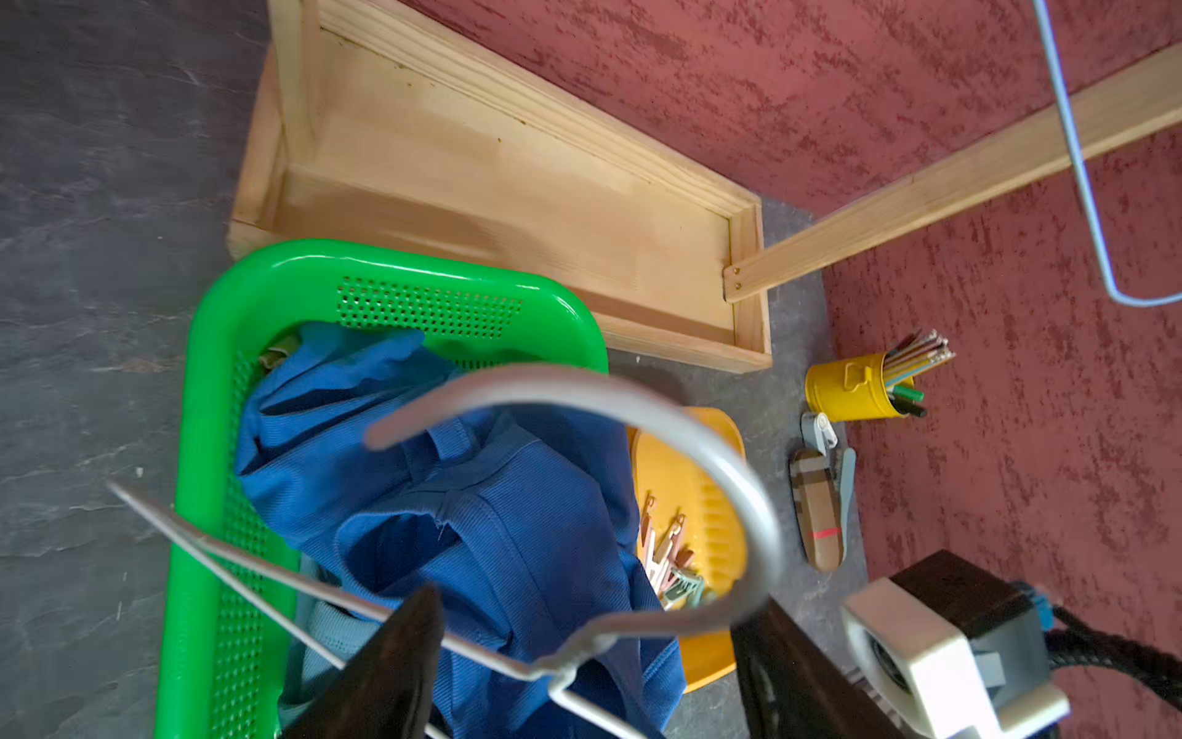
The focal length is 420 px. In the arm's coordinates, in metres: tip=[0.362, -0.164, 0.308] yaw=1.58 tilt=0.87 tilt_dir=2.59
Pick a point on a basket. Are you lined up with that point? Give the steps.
Basket: at (490, 316)
Spot straight below the gripper: (416, 521)
Gap right in the picture ≈ 0.053 m
Gap up in the picture ≈ 0.149 m
Picture right, in the arm's axes = (cos(yaw), sin(yaw)) = (cos(1.58), sin(1.58)) = (-0.009, 1.000)
Picture up, in the arm's axes = (-sin(yaw), cos(yaw)) = (-1.000, -0.009)
Move = gap right × picture right + gap up × picture up = 0.053 × (-0.009, 1.000) + 0.149 × (-1.000, -0.009) = (-0.149, 0.052) m
New position = tip + move = (0.362, -0.164) + (-0.149, 0.052) = (0.213, -0.112) m
Length of the move = √((-0.149)² + 0.052²) = 0.158 m
Lined up (within 0.02 m)? 0.158 ≥ 0.02, so no
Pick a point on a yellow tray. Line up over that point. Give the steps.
Yellow tray: at (667, 475)
Spot straight below the gripper: (416, 521)
Gap right in the picture ≈ 0.295 m
Gap up in the picture ≈ 0.024 m
Picture right, in the arm's axes = (cos(yaw), sin(yaw)) = (cos(1.58), sin(1.58)) = (-0.009, 1.000)
Picture up, in the arm's axes = (-sin(yaw), cos(yaw)) = (-1.000, -0.009)
Move = gap right × picture right + gap up × picture up = 0.295 × (-0.009, 1.000) + 0.024 × (-1.000, -0.009) = (-0.027, 0.295) m
New position = tip + move = (0.362, -0.164) + (-0.027, 0.295) = (0.335, 0.131) m
Length of the move = √((-0.027)² + 0.295²) = 0.296 m
Lined up before moving (within 0.02 m)? 0.296 ≥ 0.02, so no
